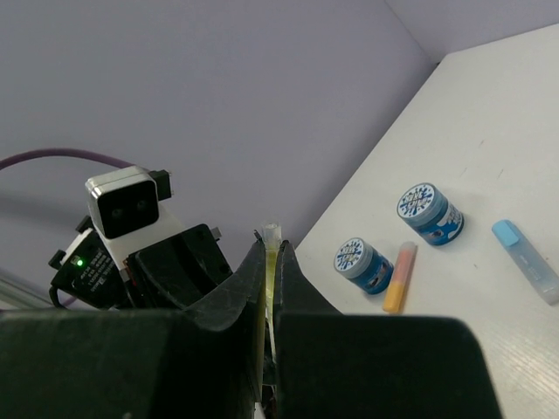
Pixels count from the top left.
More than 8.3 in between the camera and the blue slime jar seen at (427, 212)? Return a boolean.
true
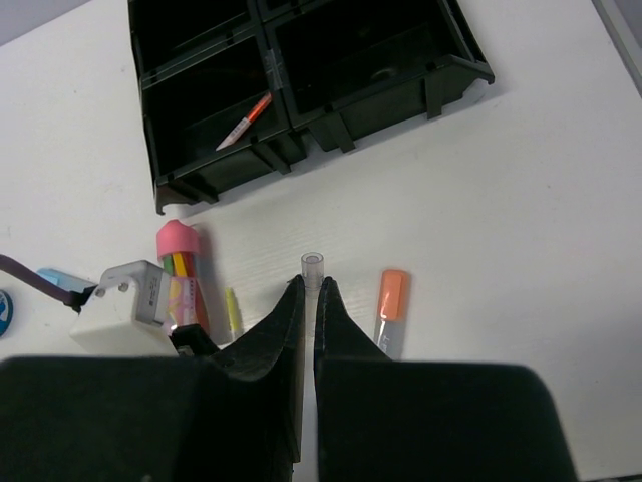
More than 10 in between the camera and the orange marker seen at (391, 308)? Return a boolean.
true
